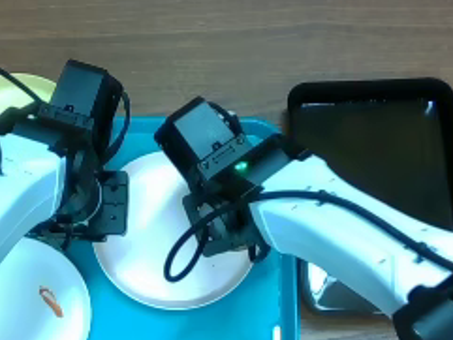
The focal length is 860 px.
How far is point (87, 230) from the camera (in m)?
0.831
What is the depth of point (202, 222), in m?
0.842
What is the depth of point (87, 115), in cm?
72.8
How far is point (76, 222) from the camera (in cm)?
80.1
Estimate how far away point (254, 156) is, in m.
0.670
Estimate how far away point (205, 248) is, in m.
0.840
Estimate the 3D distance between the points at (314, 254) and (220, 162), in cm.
14.3
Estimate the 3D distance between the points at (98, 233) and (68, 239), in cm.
3.3
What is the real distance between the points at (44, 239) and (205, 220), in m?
0.160
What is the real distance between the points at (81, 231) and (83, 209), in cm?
5.5
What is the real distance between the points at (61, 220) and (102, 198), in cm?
5.7
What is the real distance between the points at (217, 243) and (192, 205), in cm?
4.4
